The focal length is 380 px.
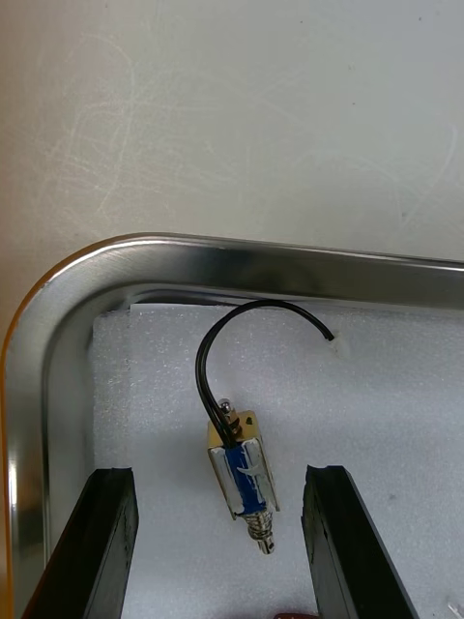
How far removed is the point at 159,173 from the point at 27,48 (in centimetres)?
4.9

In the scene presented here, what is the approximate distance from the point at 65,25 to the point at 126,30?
0.055 ft

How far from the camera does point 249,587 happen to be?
142 mm

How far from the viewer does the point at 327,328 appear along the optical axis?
4.81 inches

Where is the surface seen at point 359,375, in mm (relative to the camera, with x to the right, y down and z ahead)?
(45, 25, 126)

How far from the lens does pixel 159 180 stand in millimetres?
113

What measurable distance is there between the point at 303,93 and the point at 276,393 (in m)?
0.093

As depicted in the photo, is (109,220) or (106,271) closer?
(106,271)

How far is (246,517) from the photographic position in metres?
0.121

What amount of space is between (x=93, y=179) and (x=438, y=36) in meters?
0.109

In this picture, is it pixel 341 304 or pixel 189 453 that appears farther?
pixel 189 453

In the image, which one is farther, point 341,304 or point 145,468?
point 145,468

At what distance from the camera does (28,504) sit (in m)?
0.101

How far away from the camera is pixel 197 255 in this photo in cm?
8.9

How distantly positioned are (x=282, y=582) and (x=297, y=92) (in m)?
0.170

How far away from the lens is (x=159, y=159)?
0.367 feet

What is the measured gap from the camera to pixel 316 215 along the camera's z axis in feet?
0.385

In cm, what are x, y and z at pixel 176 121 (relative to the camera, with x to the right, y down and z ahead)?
(-1.3, -5.2, 11.0)

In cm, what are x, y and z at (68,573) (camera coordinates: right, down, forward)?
(-2.9, 5.2, 7.1)

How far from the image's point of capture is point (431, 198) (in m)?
0.118

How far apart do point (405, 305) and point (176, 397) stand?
7.4cm
